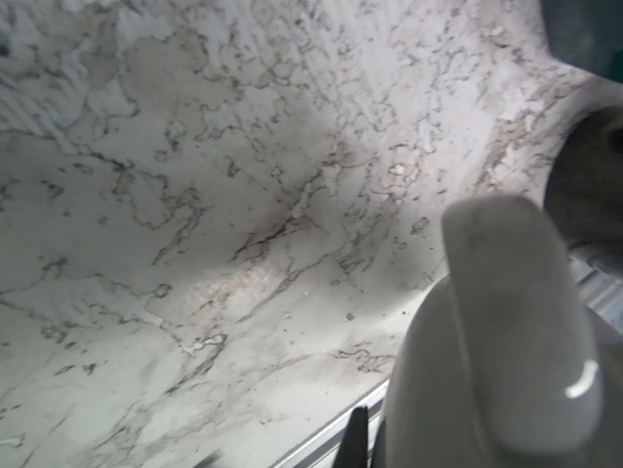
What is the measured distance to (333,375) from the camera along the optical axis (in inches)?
6.77

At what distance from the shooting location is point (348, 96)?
13.1 cm

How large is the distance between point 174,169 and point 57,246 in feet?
0.143

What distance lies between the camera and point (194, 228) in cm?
13.5

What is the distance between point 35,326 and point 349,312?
0.384 feet

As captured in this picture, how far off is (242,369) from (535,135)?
187 millimetres

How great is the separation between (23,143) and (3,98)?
1.2cm

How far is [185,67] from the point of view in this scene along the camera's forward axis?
4.67 inches

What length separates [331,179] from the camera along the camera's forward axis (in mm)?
140

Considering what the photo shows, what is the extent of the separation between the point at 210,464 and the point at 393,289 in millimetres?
121

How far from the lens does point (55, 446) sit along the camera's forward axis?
0.149 m

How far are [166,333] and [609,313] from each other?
307 mm

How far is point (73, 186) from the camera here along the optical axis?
12.3 centimetres

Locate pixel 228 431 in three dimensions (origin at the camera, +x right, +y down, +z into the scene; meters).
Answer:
(-0.038, 0.090, 0.167)

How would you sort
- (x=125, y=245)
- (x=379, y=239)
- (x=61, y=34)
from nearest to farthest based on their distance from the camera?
(x=61, y=34) → (x=125, y=245) → (x=379, y=239)

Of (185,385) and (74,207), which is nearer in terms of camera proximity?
(74,207)

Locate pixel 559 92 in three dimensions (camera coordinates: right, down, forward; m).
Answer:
(0.133, -0.071, 0.152)

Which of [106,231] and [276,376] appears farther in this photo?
[276,376]

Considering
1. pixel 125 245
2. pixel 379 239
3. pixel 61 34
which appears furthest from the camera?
pixel 379 239

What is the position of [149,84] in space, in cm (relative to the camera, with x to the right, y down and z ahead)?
(-5.0, -4.5, 11.8)

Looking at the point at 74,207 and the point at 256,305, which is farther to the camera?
the point at 256,305

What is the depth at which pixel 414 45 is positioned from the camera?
0.130 metres

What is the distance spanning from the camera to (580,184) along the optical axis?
0.149 m
